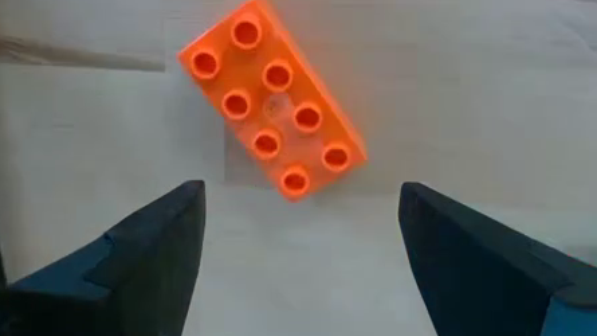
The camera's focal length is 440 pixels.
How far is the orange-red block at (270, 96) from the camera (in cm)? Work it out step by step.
Physical size: about 6.4 cm
Opposite edges: (218, 24), (332, 182)
Size in pixels = sqrt((332 - 218)^2 + (182 - 24)^2) = 195 px
Distance from the camera = focal length * physical size / size in pixels = 440 * 6.4 / 195 = 14.4 cm
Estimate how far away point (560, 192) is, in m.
0.162
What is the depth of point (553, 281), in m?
0.061
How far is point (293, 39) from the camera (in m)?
0.153
